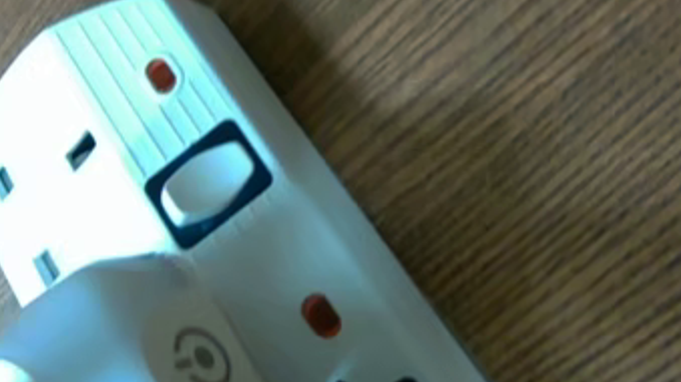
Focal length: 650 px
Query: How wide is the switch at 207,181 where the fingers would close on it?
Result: approx. 1.1 centimeters
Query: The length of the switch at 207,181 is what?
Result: approx. 1.8 centimeters
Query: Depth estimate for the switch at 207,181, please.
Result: approx. 11.4 centimeters
